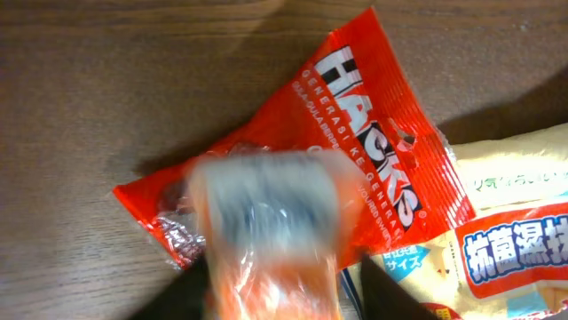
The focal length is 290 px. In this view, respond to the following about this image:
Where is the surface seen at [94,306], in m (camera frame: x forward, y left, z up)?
(0.196, 0.131, -0.100)

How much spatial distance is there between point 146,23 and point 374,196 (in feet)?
0.453

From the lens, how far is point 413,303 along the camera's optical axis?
0.060m

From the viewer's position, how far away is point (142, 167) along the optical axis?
0.547 ft

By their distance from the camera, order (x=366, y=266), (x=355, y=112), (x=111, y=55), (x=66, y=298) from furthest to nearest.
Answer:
(x=66, y=298), (x=111, y=55), (x=355, y=112), (x=366, y=266)

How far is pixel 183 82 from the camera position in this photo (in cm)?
15.3

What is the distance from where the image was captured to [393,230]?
0.420 ft

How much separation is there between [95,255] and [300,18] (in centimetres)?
19.0

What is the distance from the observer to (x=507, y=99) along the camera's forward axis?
0.169m

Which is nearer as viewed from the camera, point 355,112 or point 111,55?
point 355,112

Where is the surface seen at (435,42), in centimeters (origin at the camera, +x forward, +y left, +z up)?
(15.6, -8.2, 6.4)

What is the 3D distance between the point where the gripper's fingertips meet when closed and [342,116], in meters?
0.066

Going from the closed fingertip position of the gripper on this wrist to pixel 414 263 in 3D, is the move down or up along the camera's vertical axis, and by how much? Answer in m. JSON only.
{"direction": "down", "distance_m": 0.024}

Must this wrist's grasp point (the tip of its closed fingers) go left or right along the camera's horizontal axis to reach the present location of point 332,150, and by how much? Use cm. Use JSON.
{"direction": "right", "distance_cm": 2.2}

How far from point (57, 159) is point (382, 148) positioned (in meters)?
0.176

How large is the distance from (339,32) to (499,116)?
0.391ft

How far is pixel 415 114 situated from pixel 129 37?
0.143 meters

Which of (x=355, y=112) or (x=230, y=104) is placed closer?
(x=355, y=112)

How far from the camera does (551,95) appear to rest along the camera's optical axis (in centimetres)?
17.0

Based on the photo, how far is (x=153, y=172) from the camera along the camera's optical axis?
16.8cm

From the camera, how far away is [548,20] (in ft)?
0.511

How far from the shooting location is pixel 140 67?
0.490 feet

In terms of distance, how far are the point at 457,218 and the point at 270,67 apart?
0.116 meters

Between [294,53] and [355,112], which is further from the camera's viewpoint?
[294,53]

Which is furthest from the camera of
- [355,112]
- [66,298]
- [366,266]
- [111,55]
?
[66,298]

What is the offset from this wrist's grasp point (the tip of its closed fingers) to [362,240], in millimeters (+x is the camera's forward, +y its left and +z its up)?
(33, -36, -2)

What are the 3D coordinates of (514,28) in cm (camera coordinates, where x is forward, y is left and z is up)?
(15.6, -12.6, 7.2)
